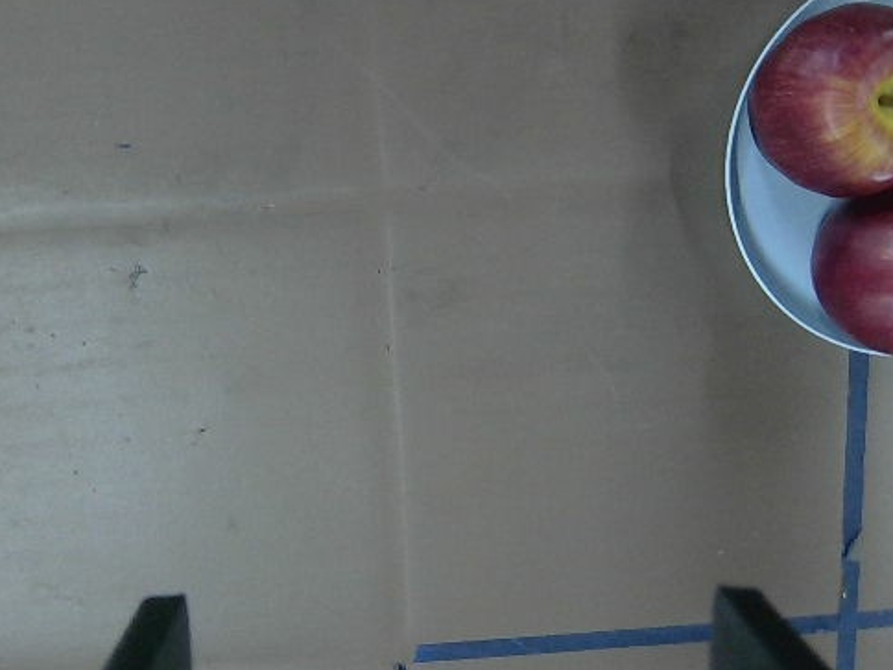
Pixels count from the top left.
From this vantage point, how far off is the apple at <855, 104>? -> Roughly 335 millimetres from the viewpoint.
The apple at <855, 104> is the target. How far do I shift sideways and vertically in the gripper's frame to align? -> Shift 172 millimetres to the right and 118 millimetres up.
